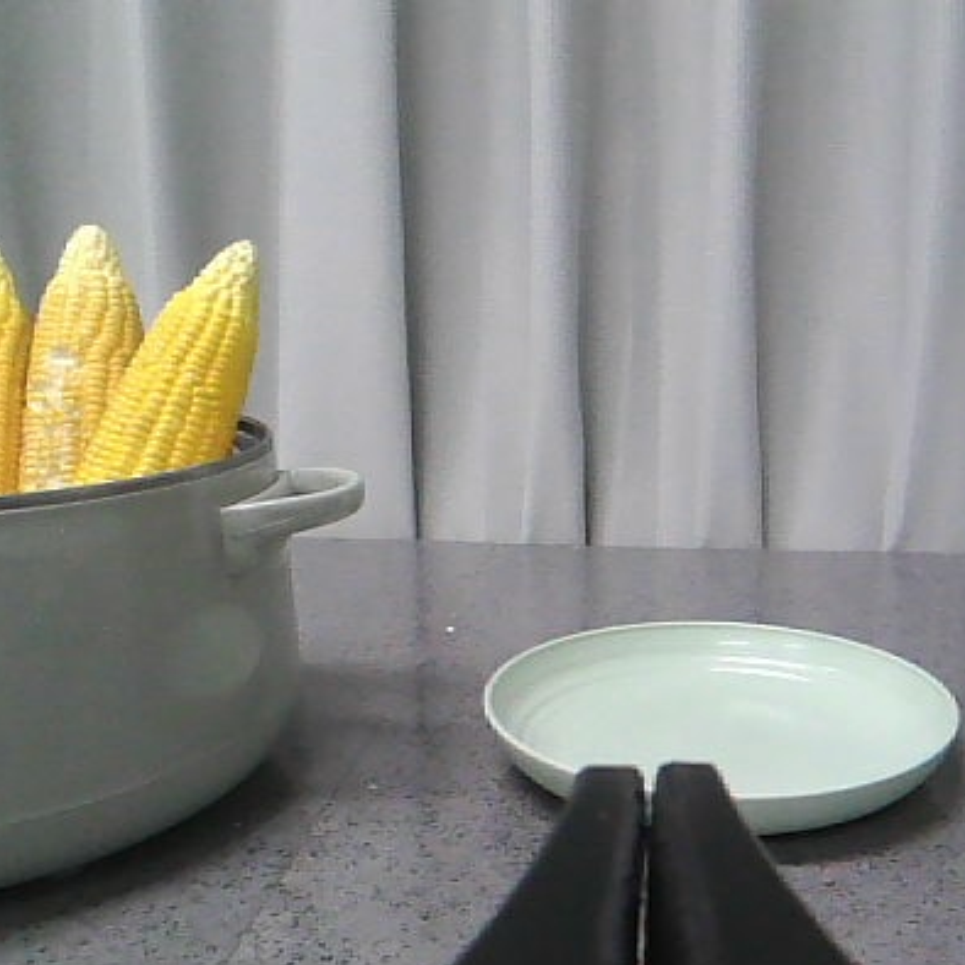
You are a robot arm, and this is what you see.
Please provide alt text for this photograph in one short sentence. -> Ears of corn stand in a pot beside an empty pale green plate on a grey speckled surface.
By how much, and which way, is the green plate at column 726, row 699 off to the side of the gripper? A rough figure will do. -> Right 0.04 m
What is the forward (approach-axis) distance from the jaw tips to the green plate at column 726, row 699? A rough figure will do. -> 0.40 m
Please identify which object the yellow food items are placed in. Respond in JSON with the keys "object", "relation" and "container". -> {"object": "ears of corn", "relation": "in", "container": "pot"}
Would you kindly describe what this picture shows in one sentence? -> The picture shows a grey-green pot holding ears of yellow corn and an empty pale green plate on a speckled grey surface, with a light grey curtain behind them and the dark tips of a gripper in the foreground.
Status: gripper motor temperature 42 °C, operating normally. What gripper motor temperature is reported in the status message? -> The reported gripper motor temperature is 42 °C.
